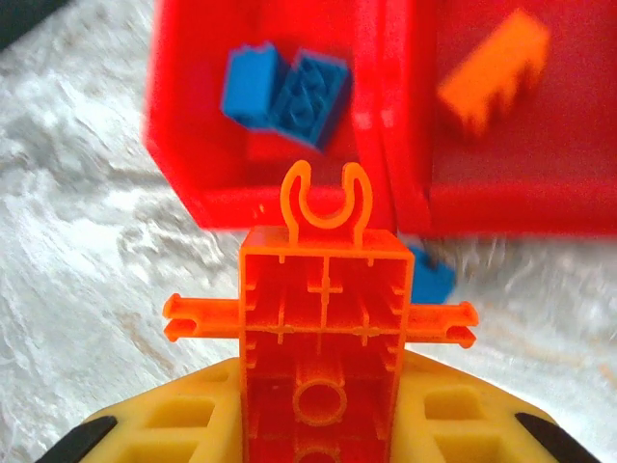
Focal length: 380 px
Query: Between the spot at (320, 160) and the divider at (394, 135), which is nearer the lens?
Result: The divider at (394, 135).
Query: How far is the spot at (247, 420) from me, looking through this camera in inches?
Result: ~2.8 inches.
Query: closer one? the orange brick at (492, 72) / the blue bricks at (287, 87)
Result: The orange brick.
